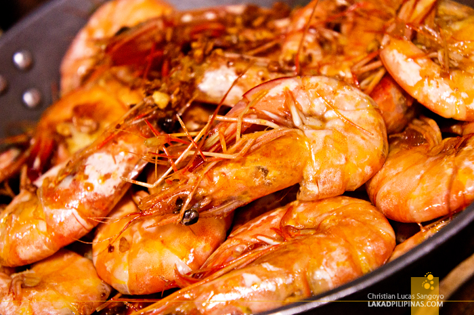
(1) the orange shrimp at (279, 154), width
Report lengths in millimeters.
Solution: 46
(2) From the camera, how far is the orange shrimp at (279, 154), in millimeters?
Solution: 203
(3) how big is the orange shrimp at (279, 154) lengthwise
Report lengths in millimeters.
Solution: 100
